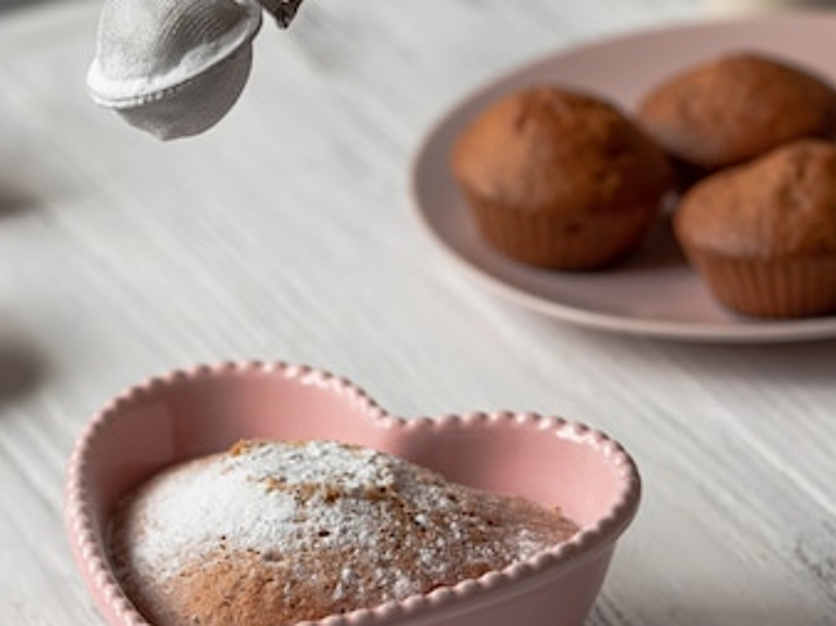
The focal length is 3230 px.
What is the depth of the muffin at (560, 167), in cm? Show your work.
Edges: (452, 173), (671, 173)
Actual size ≈ 7.1 cm
Apparent size = 671 - 452 = 219 px
Distance = focal length * actual size / apparent size = 3230 * 7.1 / 219 = 104.7 cm
